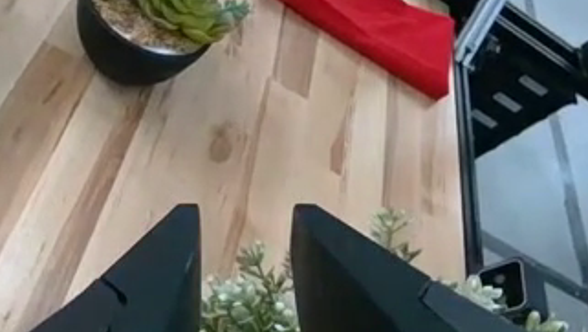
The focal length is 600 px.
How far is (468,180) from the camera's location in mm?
633

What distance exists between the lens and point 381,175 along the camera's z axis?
0.56 m

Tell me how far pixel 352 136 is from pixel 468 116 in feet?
0.65

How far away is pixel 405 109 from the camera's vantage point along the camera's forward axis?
24.90 inches

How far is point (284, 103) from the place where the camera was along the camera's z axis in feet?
1.73

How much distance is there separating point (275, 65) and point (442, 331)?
1.616ft

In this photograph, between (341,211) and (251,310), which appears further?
(341,211)

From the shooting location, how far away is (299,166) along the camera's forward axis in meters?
0.50

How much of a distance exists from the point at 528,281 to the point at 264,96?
0.26 meters

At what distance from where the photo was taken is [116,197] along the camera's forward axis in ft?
1.24

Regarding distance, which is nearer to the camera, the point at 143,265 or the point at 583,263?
the point at 143,265

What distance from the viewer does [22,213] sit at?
33.5 cm

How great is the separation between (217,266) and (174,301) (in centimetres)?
33.9

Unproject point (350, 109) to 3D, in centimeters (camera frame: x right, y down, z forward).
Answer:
(5.1, -5.5, 57.8)

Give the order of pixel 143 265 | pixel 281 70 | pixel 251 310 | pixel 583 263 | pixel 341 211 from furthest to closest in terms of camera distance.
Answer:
pixel 583 263
pixel 281 70
pixel 341 211
pixel 251 310
pixel 143 265

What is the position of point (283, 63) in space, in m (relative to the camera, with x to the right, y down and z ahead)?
(-0.012, -0.096, 0.554)

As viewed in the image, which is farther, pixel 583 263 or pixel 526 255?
pixel 583 263

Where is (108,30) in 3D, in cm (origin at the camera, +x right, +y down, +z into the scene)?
(-12.2, -9.0, 37.5)

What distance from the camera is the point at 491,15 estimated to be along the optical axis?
2.481ft

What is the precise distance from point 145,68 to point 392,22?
1.197ft

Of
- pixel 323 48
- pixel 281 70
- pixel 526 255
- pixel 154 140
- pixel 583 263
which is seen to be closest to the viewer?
pixel 154 140

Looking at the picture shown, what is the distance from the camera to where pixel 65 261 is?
338mm

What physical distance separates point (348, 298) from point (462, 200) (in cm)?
55.2
